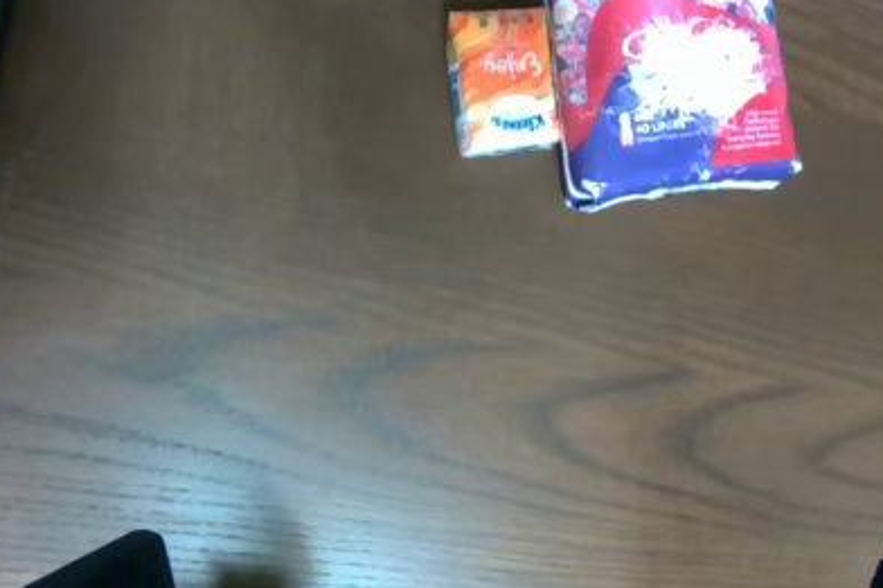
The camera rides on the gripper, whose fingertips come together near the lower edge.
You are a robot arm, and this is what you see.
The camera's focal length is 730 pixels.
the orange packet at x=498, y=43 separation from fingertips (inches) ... 13.5
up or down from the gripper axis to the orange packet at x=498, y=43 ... up
